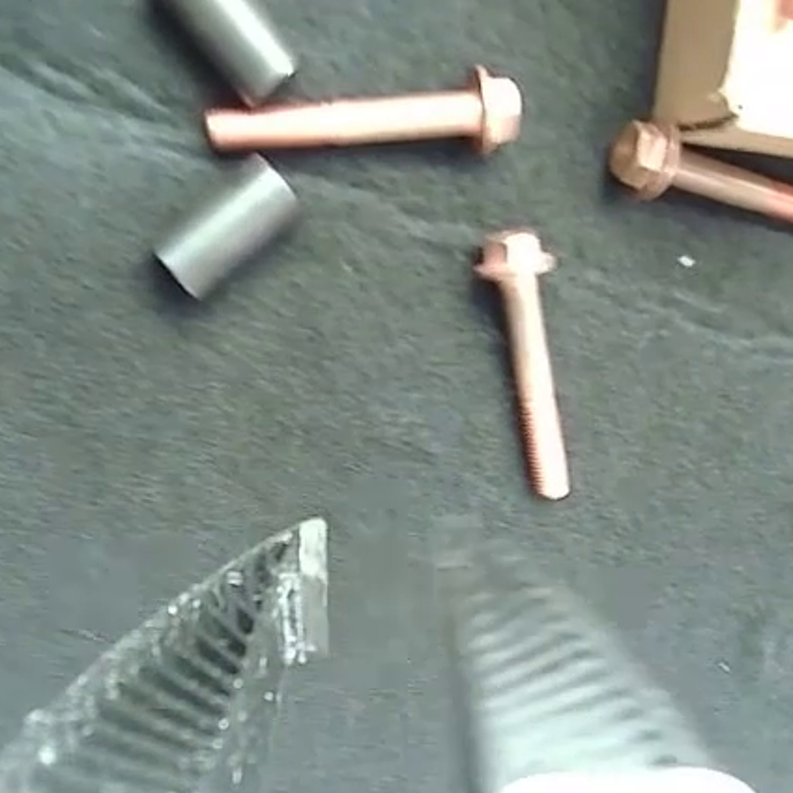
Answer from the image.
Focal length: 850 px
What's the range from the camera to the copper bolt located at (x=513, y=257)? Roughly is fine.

The depth is 21 cm.

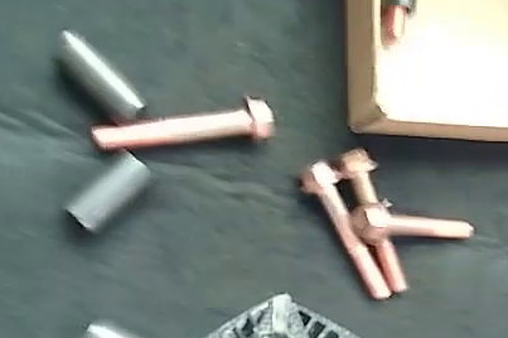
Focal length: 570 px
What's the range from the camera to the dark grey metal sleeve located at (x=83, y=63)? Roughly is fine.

The depth is 22 cm.

